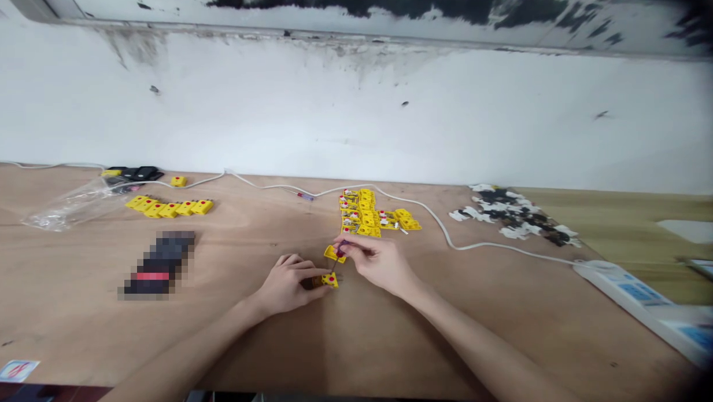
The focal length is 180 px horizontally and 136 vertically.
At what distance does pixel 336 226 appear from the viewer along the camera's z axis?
476 millimetres

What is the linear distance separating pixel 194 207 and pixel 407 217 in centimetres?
57.9

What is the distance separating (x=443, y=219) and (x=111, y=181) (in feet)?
3.357

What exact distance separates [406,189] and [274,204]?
1.449 ft

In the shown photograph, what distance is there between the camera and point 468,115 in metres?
0.517

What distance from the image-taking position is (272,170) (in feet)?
1.838

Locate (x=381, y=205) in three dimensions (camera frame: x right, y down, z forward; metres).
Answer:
(0.069, 0.019, 0.580)

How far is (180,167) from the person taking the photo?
494mm

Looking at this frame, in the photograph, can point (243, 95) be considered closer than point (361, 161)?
Yes

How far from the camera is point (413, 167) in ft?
2.182

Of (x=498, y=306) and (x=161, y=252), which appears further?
(x=498, y=306)

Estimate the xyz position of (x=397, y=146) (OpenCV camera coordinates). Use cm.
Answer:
(11.0, -20.5, 57.2)

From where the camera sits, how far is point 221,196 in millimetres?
472

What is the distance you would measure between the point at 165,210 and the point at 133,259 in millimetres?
174

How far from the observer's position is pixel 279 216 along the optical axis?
461 millimetres

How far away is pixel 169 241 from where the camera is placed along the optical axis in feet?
1.031

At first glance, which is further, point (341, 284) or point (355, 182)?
point (355, 182)

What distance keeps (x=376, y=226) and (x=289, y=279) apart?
0.281m

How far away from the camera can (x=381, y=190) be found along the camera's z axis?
25.18 inches

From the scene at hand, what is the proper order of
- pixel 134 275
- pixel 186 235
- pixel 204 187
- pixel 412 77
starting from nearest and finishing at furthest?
pixel 134 275 < pixel 186 235 < pixel 412 77 < pixel 204 187

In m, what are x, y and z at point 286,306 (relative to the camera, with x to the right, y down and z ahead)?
(-0.112, 0.226, 0.278)

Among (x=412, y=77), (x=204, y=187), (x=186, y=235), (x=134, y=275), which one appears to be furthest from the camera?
(x=204, y=187)

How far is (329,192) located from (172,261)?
0.460 m
